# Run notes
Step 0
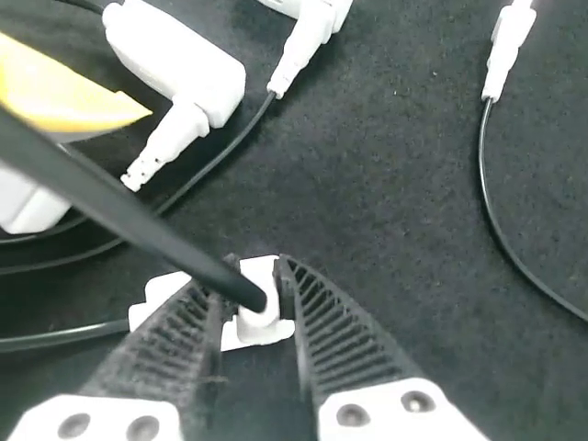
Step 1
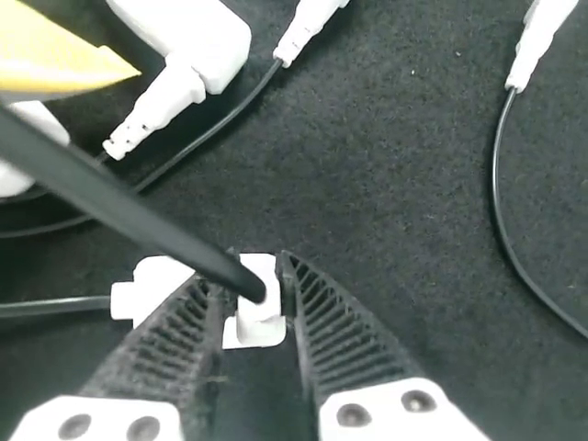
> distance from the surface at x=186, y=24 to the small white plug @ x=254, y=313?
Roughly 0.087 metres.
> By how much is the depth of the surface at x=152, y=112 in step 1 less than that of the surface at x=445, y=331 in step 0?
0.039 metres.
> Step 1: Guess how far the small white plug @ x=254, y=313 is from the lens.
Roughly 0.117 metres.
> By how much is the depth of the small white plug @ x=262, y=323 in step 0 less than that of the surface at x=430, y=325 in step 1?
0.046 metres.
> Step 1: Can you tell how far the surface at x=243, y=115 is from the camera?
Roughly 0.152 metres.
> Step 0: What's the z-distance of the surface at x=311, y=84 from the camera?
Roughly 0.184 metres.
